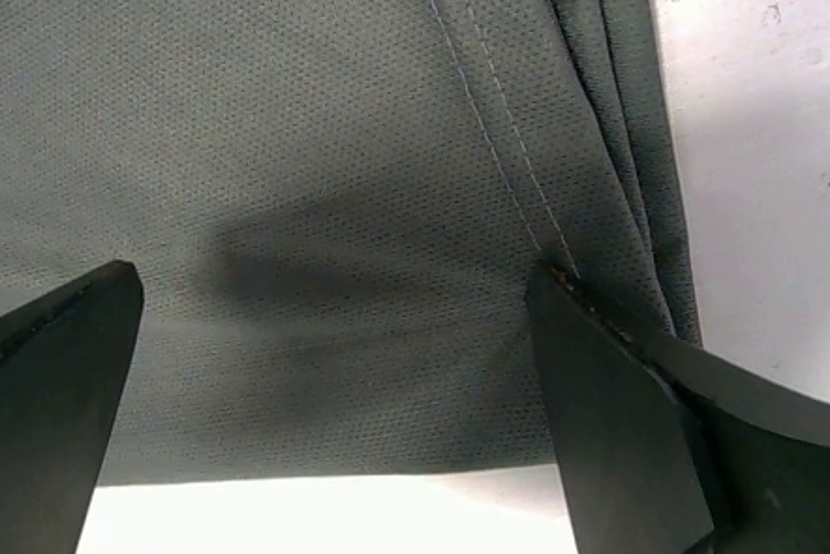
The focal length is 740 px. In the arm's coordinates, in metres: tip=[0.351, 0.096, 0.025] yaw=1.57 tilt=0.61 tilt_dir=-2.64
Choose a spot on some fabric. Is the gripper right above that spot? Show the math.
Fabric: pixel (275, 21)
Spot straight below the gripper: (349, 263)
Gap right in the picture: about -0.016 m
Gap up in the picture: about 0.050 m
Picture right, in the arm's axes = (cos(yaw), sin(yaw)) = (cos(1.57), sin(1.57)) = (0.001, 1.000)
Picture up, in the arm's axes = (-sin(yaw), cos(yaw)) = (-1.000, 0.001)
Move = gap right * picture right + gap up * picture up = -0.016 * (0.001, 1.000) + 0.050 * (-1.000, 0.001) = (-0.050, -0.016) m
Goal = tip + move = (0.351, 0.096) + (-0.050, -0.016) = (0.301, 0.080) m
Distance to move = sqrt((-0.050)^2 + (-0.016)^2) = 0.052 m
Lined up (within 0.02 m)? 0.052 >= 0.02, so no
